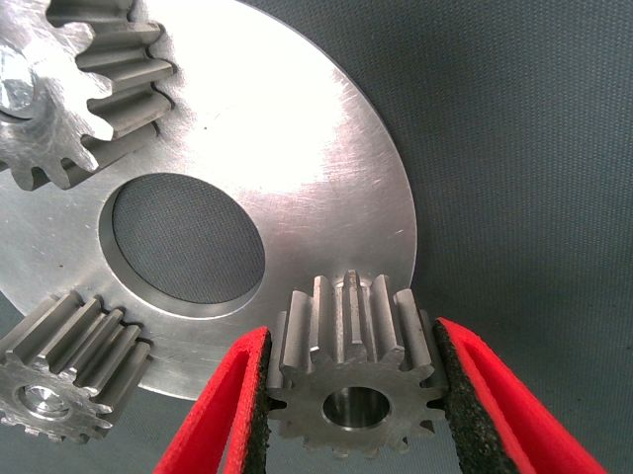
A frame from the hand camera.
[INFO] viewer distance to the small silvery-grey toothed gear located at (348, 380): 8.0 cm.
[INFO] the round silver disc located at (297, 167) depth: 9.7 cm.
[INFO] lens-to-spot at (613, 138) distance: 9.3 cm.
[INFO] the spot at (308, 283) depth (from camera): 11.4 cm.
[INFO] farther object (the spot at (267, 33) | the spot at (53, 433)): The spot at (53, 433).
[INFO] measured distance the small silvery-grey toothed gear located at (348, 380) to the spot at (526, 143): 7.2 cm.
